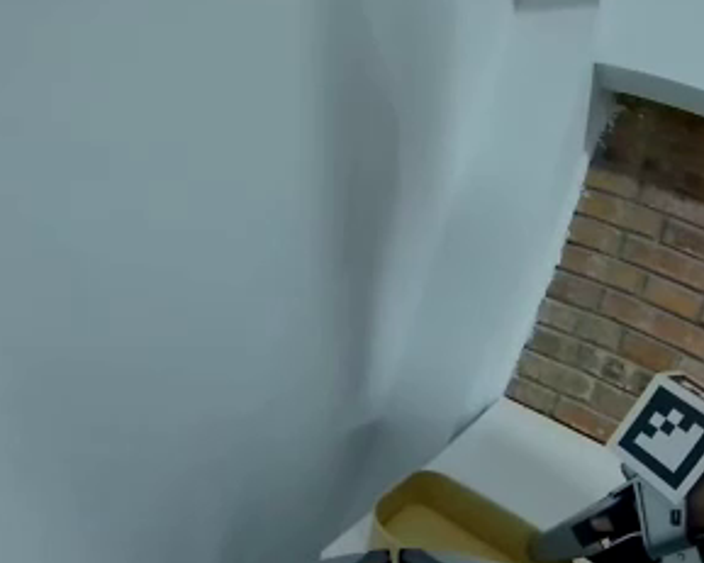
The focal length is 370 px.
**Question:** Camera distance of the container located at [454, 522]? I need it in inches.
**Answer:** Depth: 11.2 inches.

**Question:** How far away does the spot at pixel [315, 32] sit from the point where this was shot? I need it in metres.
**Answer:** Its depth is about 0.336 metres.

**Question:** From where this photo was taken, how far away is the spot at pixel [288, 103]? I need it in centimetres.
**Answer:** The depth is 34.2 centimetres.

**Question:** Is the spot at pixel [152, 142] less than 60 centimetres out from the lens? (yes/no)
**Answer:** yes

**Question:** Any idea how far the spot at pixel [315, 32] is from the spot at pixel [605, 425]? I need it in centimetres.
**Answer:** Looks like 77.8 centimetres.

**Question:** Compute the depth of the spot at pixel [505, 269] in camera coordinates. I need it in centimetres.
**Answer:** 56.0 centimetres from the camera.

